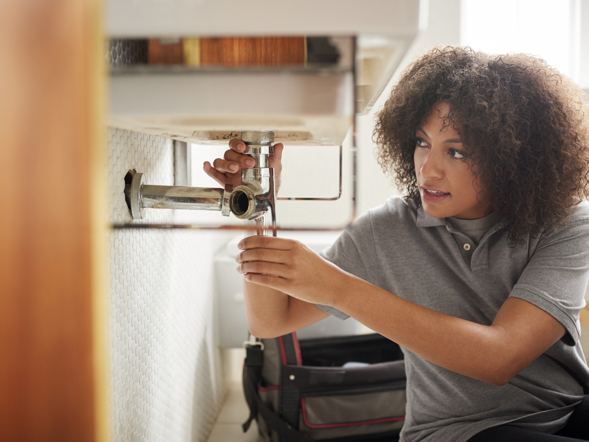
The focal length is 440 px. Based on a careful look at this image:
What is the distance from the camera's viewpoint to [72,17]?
0.89 ft

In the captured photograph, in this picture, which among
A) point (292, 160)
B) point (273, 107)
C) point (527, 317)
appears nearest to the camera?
point (273, 107)

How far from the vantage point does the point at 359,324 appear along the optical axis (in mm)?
1471

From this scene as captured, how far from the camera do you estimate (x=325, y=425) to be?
3.69 feet

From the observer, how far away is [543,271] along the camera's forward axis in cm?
66

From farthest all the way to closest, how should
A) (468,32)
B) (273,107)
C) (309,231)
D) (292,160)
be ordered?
(468,32)
(292,160)
(309,231)
(273,107)

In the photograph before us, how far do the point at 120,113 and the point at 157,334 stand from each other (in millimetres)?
545

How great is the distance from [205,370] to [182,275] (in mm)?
395

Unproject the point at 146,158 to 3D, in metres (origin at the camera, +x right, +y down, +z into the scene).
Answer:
(-0.23, -0.10, 0.69)

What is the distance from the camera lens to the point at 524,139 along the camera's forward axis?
705mm

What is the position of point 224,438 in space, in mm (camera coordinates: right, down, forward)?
(-204, 629, 1279)

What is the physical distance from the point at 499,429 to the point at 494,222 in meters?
0.33

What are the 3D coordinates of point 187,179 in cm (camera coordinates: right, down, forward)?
(-23, -9, 93)

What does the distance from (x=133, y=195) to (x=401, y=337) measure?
41 centimetres

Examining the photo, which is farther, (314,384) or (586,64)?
(586,64)

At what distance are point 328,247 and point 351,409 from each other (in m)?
0.54

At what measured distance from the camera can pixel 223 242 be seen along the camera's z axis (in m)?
1.62

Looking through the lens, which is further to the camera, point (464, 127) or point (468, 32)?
point (468, 32)

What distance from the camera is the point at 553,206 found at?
704 millimetres

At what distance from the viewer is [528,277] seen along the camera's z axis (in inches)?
26.2

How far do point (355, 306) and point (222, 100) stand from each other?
1.08ft

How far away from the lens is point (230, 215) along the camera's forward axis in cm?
65

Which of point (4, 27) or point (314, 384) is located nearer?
point (4, 27)
